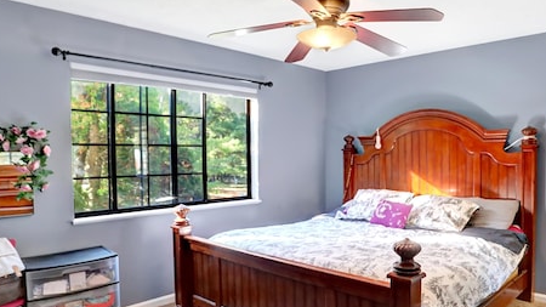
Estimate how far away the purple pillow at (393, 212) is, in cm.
362.9
